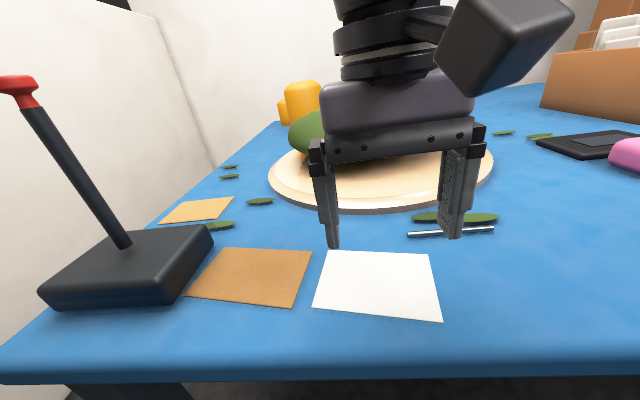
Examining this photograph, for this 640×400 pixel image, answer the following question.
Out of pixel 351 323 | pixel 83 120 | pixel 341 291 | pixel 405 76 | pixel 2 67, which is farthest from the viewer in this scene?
pixel 83 120

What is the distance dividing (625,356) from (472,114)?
984 millimetres

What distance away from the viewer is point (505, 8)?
0.211ft

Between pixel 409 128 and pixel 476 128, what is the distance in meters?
0.05

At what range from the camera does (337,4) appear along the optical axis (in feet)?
0.44

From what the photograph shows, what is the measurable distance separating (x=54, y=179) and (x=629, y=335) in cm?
154.1

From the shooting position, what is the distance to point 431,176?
1.538 feet

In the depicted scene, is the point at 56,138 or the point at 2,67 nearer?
the point at 56,138

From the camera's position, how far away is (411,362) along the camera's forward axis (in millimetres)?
218

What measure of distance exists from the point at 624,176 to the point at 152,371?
0.77m

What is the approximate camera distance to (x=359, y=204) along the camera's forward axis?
0.43m

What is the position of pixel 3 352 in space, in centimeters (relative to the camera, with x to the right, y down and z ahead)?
(-38.1, 18.4, 28.0)

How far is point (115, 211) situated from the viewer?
1170 mm

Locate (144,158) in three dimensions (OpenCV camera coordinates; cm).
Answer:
(-103.7, -24.5, 137.4)

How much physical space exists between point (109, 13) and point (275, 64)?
915 mm

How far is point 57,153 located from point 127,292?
18.0 centimetres

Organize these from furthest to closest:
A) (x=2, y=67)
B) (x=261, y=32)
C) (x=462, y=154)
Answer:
(x=261, y=32), (x=2, y=67), (x=462, y=154)

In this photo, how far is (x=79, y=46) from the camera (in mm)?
1082

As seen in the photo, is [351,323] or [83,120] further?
[83,120]

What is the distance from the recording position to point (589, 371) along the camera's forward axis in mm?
208

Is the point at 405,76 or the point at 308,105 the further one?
the point at 308,105

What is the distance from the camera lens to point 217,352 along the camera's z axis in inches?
9.58

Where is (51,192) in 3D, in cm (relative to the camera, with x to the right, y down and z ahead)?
(-106.6, -3.0, 92.3)
